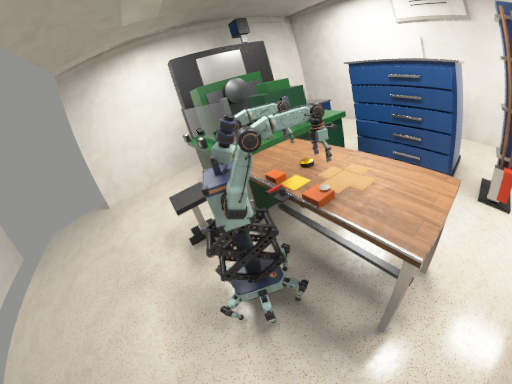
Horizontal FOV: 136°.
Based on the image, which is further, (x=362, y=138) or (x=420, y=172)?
(x=362, y=138)

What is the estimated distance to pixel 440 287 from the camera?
112.8 centimetres

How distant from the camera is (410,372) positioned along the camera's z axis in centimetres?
74.1

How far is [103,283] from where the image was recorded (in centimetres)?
214.8

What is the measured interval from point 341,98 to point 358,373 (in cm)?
608.5

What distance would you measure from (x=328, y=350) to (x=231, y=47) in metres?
5.450

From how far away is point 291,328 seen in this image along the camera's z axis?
1.329 meters

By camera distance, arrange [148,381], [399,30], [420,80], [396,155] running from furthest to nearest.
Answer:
[399,30] → [396,155] → [420,80] → [148,381]

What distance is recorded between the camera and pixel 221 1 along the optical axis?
309.3cm

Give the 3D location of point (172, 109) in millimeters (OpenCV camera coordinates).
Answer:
(-1940, -1917, 4507)

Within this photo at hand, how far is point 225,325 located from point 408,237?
1436 millimetres

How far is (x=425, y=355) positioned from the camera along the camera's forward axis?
783mm

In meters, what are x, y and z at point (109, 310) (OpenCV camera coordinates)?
(-1.621, 1.311, 1.746)

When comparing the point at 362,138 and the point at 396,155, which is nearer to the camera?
the point at 396,155

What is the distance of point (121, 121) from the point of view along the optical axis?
13.025ft

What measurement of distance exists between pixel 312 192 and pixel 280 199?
199 millimetres

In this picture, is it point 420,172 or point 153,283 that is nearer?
point 420,172

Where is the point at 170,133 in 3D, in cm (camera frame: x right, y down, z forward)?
(-200.7, -137.3, 466.8)

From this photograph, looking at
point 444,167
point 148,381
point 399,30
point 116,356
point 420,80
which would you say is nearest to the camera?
point 148,381

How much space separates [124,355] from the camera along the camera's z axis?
126.4 centimetres

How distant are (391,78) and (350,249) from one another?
2.264 m

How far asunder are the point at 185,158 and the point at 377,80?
4.390 meters

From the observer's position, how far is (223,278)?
1.310 meters
